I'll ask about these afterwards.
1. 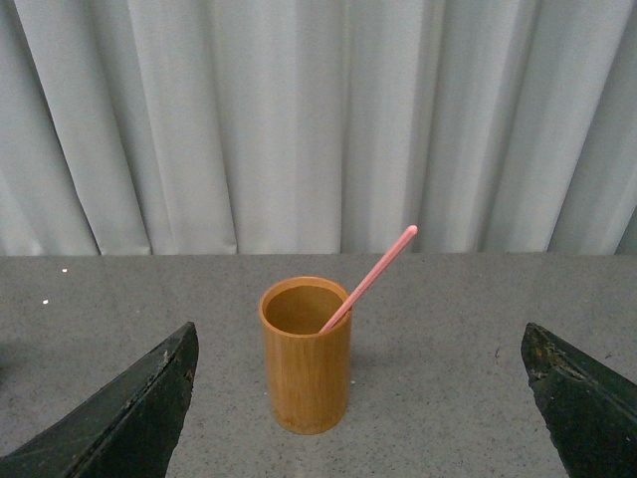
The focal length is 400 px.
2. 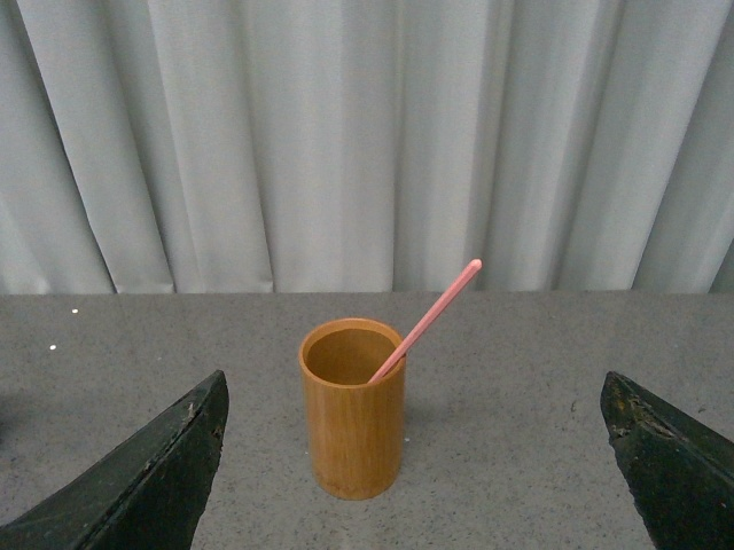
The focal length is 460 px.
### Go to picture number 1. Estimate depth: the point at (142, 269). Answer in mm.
The point at (142, 269) lies at roughly 617 mm from the camera.

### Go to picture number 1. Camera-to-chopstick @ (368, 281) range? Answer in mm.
The distance between the lens and the chopstick @ (368, 281) is 314 mm.

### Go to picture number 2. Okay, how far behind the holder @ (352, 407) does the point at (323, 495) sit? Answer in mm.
The point at (323, 495) sits deeper in the scene than the holder @ (352, 407), by 62 mm.

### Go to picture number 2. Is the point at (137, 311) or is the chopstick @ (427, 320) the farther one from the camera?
From the camera's viewpoint, the farther of the point at (137, 311) and the chopstick @ (427, 320) is the point at (137, 311).

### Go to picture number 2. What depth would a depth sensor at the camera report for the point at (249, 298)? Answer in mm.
The point at (249, 298) is at a depth of 641 mm.

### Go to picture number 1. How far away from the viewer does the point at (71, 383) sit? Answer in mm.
Looking through the camera, the point at (71, 383) is about 432 mm away.

